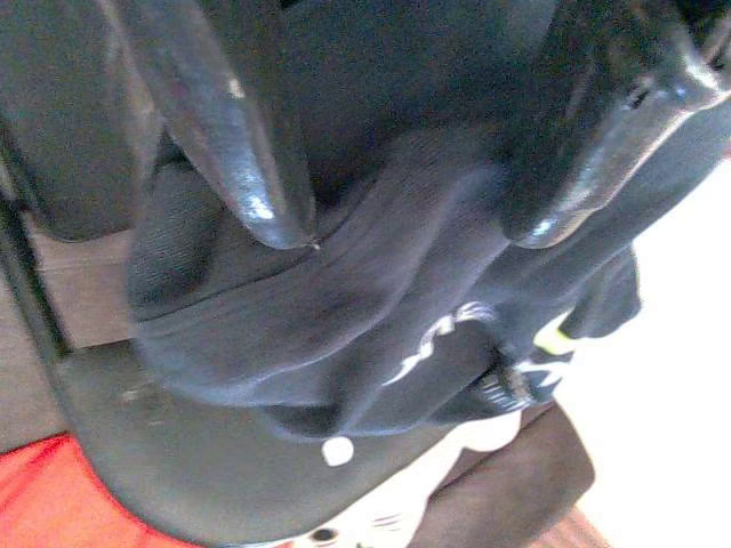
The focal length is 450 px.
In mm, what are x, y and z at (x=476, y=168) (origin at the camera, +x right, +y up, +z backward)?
(24, 23, -95)

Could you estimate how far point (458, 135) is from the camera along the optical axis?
0.095m

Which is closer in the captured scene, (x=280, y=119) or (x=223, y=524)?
(x=280, y=119)

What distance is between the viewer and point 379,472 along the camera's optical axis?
34.6 cm

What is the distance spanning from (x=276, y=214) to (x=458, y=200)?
0.044m

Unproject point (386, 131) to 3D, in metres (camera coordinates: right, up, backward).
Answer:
(0.005, 0.033, -0.101)

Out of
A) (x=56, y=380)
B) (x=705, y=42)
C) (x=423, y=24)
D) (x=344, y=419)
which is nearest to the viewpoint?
(x=705, y=42)

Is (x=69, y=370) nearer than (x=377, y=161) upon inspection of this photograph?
No

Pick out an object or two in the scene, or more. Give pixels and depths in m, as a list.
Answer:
- navy fabric (377, 308): 0.110 m

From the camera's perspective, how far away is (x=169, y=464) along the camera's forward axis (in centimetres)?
26.6

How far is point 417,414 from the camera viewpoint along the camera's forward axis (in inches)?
9.41

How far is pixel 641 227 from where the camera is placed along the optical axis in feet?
0.461

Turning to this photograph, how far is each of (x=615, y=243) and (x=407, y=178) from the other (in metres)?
0.082

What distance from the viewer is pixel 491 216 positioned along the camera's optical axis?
109 millimetres

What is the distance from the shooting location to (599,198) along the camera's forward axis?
76 millimetres

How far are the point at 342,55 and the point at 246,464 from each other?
0.264 m

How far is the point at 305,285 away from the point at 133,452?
208mm

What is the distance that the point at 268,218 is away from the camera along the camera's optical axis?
7.8 centimetres
